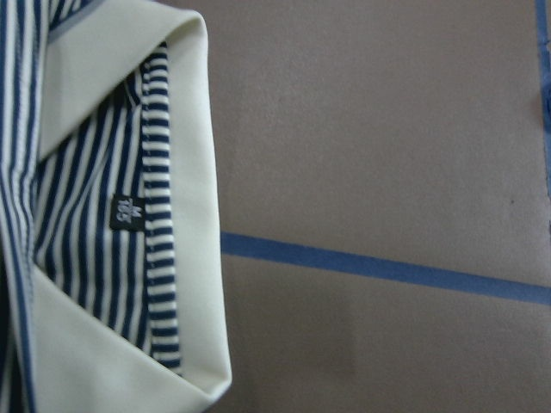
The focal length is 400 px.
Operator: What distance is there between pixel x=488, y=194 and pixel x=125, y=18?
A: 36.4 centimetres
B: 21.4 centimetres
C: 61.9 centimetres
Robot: B
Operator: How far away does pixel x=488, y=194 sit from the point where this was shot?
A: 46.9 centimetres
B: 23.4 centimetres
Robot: B
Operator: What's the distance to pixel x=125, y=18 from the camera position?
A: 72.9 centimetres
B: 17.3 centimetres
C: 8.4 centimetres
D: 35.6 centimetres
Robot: B
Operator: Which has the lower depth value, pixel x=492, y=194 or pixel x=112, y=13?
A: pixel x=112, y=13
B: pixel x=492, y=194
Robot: A
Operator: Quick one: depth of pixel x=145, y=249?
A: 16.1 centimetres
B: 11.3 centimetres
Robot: A
